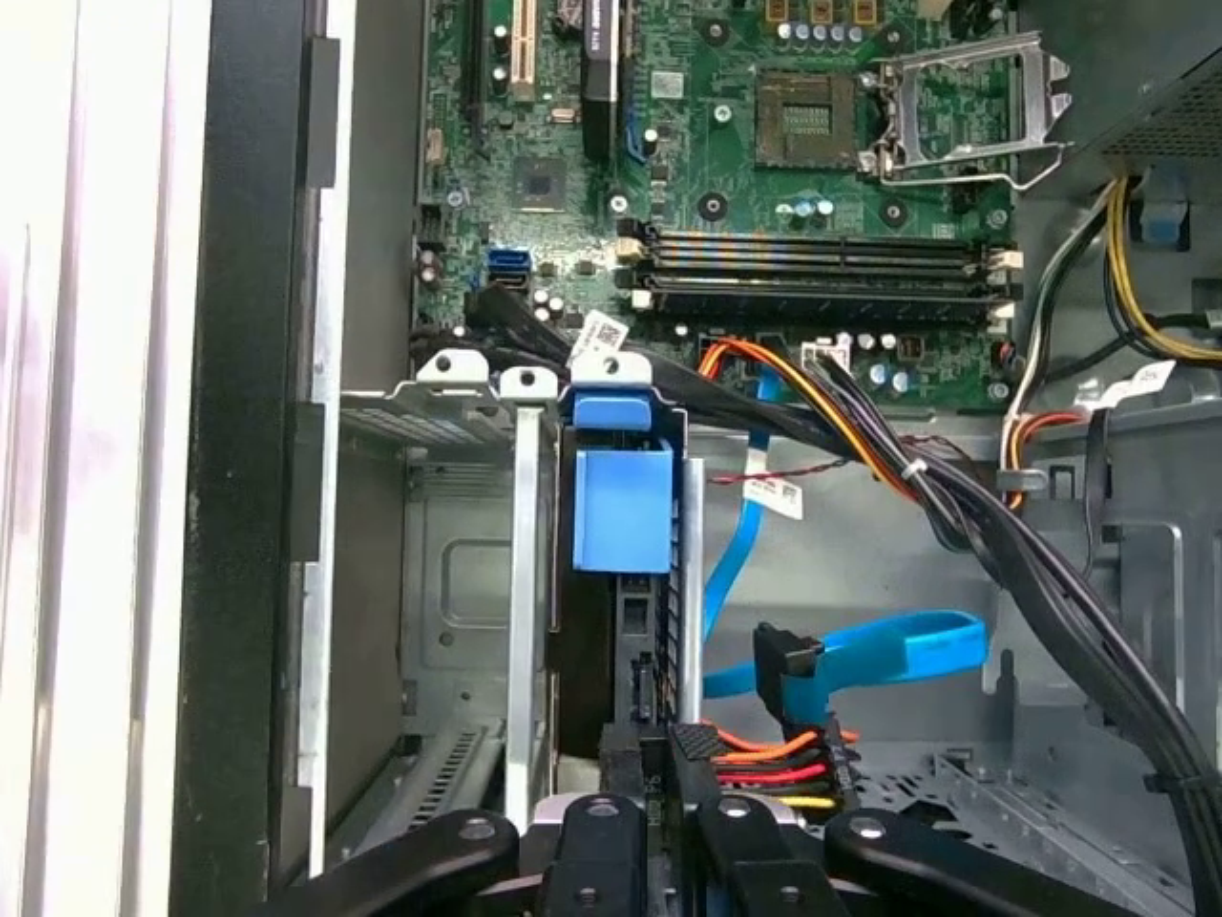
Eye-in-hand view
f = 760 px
narrower than 1.7 inches, the small square chip at pixel (541, 176)?
=> yes
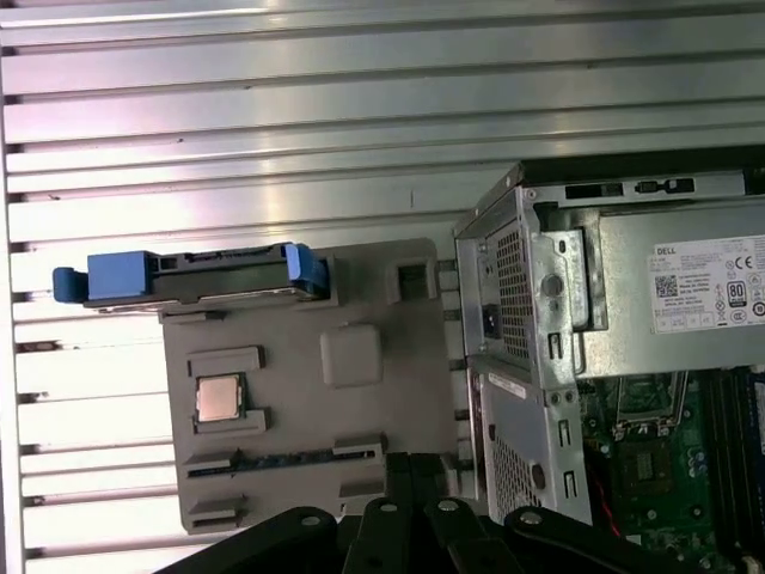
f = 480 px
narrower than 3 inches, the processor chip at pixel (219, 394)?
=> yes
